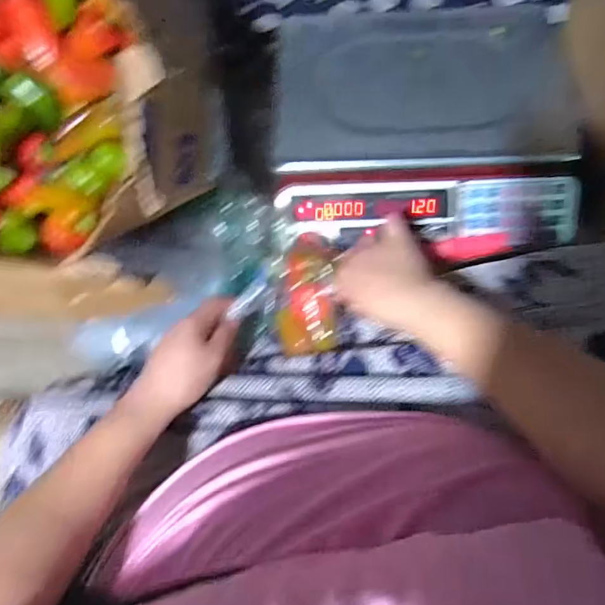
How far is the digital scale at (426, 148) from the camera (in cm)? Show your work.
Opposite edges: (273, 132), (577, 132)
True size ≈ 36.2 cm
Size in the image = 577 − 273 = 304 px
Focal length ≈ 490 px
Distance = focal length × true size / size in the image = 490 × 36.2 / 304 = 58.3 cm
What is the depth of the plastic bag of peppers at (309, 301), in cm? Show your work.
Opposite edges: (306, 233), (305, 355)
True size ≈ 12.8 cm
Size in the image = √((306 − 305)² + (355 − 233)²) = 122 px
Distance = focal length × true size / size in the image = 490 × 12.8 / 122 = 51.4 cm
